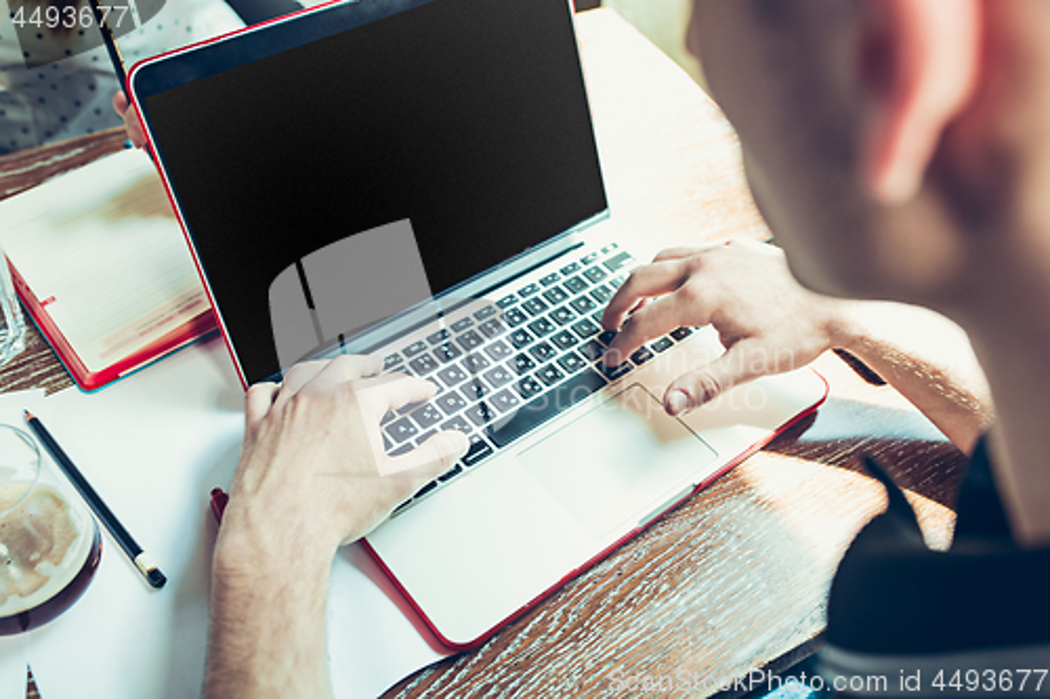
how wide the pen at 97,504 is? [cm] Leave out the unit.
0.8
Tell me how far into the scene the laptop key at 547,406 sits, measured from the camera. [cm] Leave out the unit.
59.2
The laptop trackpad length? [cm] Leave out the unit.
11.7
Figure out the length of the laptop key at 547,406. [cm] Leave out the unit.
8.8
The pen at 97,504 is how far from the camera? [cm] Leave out the unit.
55.0
